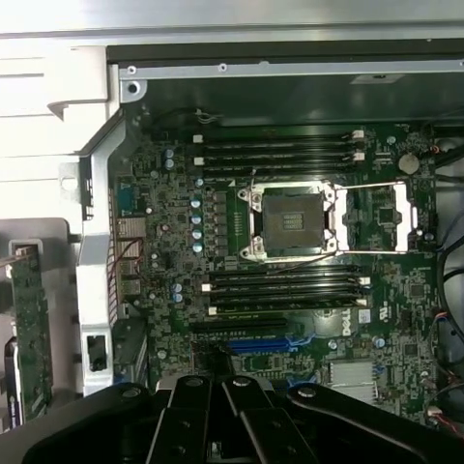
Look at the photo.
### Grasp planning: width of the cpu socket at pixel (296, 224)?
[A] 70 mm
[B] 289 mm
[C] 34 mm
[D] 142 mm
[A] 70 mm

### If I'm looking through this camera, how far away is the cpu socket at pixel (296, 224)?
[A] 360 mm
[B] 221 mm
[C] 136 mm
[A] 360 mm

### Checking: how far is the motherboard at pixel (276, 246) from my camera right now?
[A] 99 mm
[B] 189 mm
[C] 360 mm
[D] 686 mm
[C] 360 mm

